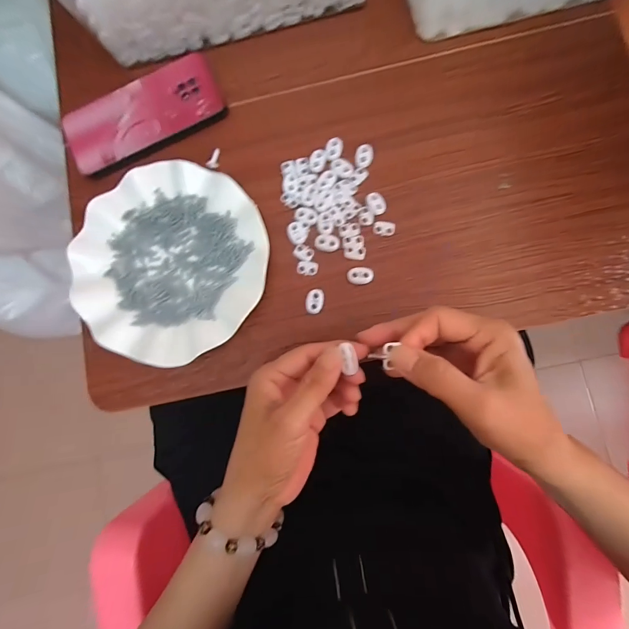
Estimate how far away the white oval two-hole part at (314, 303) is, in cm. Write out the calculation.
Edges: (315, 288), (315, 314)
Actual span: about 2.5 cm
Apparent span = 314 - 288 = 26 px
Focal length: about 340 px
Depth = focal length * actual span / apparent span = 340 * 2.5 / 26 = 32.7 cm
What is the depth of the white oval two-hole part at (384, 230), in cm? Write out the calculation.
Edges: (372, 228), (395, 228)
Actual span: about 2.2 cm
Apparent span = 395 - 372 = 23 px
Depth = focal length * actual span / apparent span = 340 * 2.2 / 23 = 32.5 cm
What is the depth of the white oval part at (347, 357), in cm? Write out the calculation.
Edges: (347, 342), (351, 376)
Actual span: about 2.3 cm
Apparent span = sqrt((351 - 347)^2 + (376 - 342)^2) = 34 px
Depth = focal length * actual span / apparent span = 340 * 2.3 / 34 = 23.0 cm
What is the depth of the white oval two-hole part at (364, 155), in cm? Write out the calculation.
Edges: (364, 144), (364, 168)
Actual span: about 2.4 cm
Apparent span = 168 - 144 = 24 px
Depth = focal length * actual span / apparent span = 340 * 2.4 / 24 = 34.0 cm
